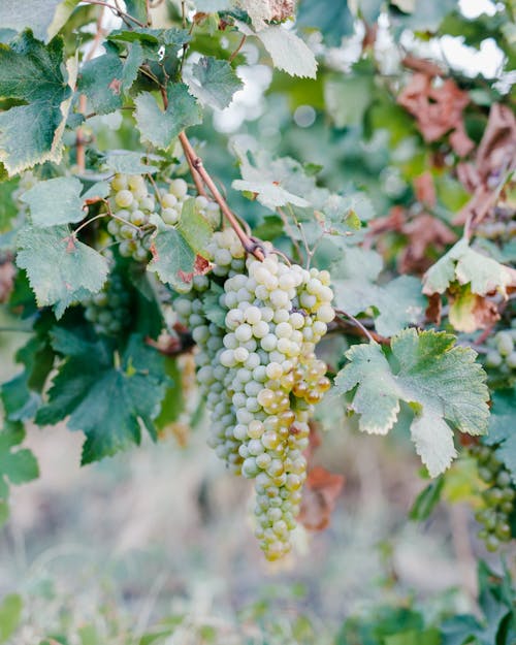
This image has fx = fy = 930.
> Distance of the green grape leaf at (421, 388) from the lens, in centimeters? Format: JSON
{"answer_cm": 60.4}
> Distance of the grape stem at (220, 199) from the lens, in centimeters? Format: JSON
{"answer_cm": 62.9}
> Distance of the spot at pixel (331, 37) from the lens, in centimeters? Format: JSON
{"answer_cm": 90.0}
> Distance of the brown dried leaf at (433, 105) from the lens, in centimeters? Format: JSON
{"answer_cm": 94.5}
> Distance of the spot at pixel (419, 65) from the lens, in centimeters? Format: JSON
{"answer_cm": 96.7}
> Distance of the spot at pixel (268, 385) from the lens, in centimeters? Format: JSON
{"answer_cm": 59.5}
